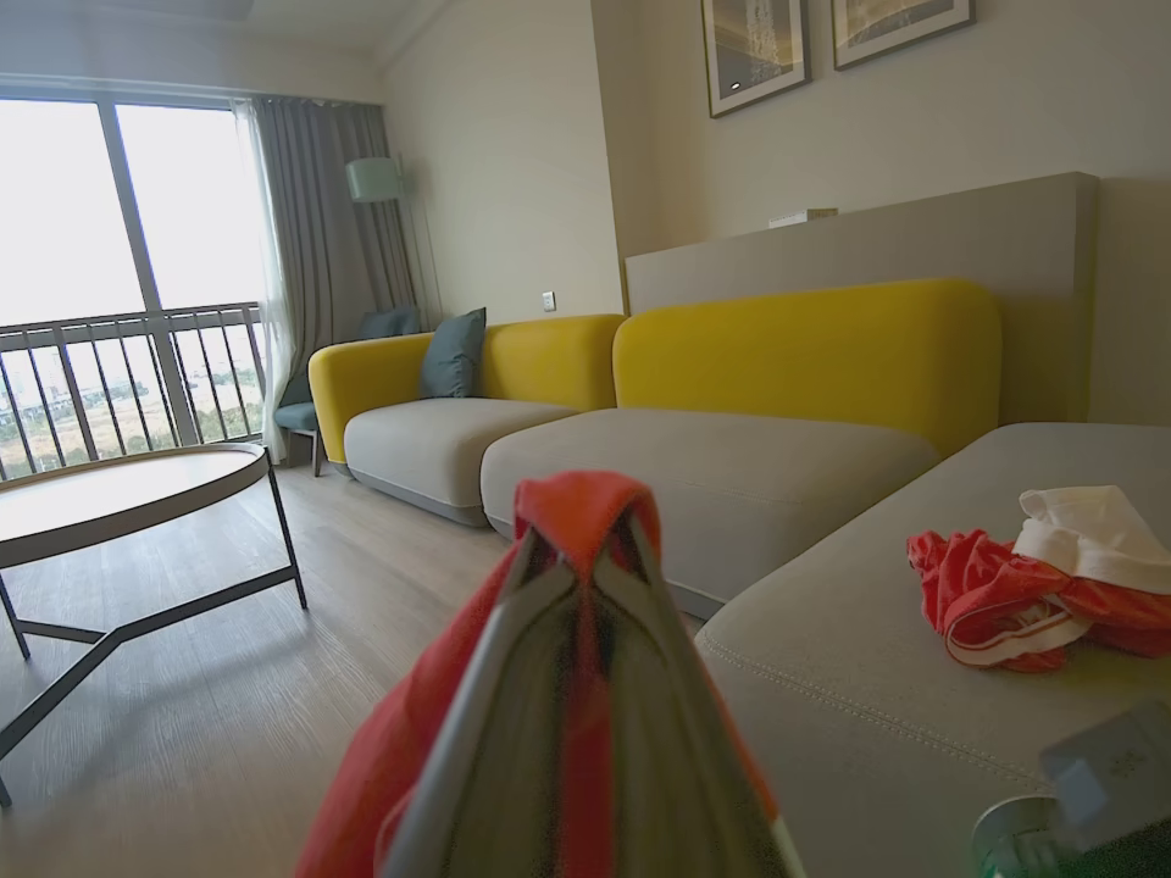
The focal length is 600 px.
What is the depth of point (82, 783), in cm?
99.9
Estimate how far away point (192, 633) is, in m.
1.492
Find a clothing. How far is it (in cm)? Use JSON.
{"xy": [1071, 583], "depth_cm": 46.5}
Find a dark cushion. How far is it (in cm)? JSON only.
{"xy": [453, 361], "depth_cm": 260.9}
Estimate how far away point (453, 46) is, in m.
2.800
